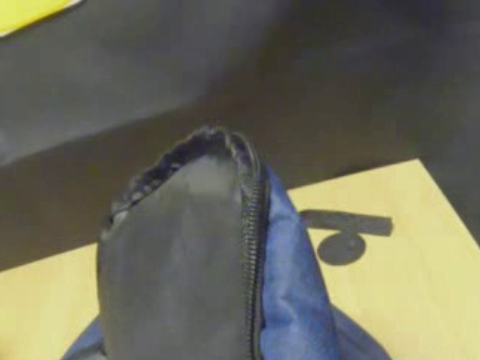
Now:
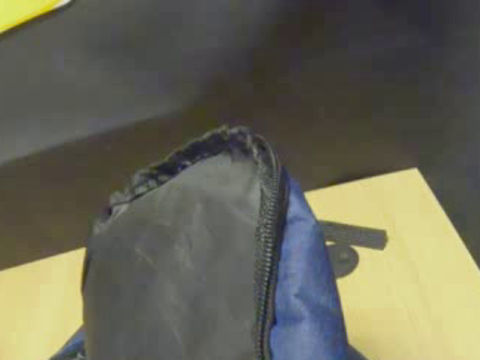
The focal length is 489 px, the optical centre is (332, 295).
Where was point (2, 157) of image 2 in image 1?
[12, 154]
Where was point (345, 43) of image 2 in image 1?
[348, 39]
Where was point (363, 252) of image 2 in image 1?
[370, 240]
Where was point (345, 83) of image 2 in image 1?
[349, 78]
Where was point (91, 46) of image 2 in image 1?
[100, 45]
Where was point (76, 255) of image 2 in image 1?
[88, 251]
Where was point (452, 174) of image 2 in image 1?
[453, 163]
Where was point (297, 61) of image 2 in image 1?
[302, 57]
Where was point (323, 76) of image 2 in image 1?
[328, 71]
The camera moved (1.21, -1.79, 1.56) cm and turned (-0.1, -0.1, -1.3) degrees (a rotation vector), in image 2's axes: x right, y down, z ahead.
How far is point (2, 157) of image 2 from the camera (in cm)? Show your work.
Match in image 1: (12, 154)
Lens distortion: too large to triangulate
Estimated depth ≈ 48.8 cm
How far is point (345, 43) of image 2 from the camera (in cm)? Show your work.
Match in image 1: (348, 39)
Lens distortion: too large to triangulate
Estimated depth ≈ 45.1 cm
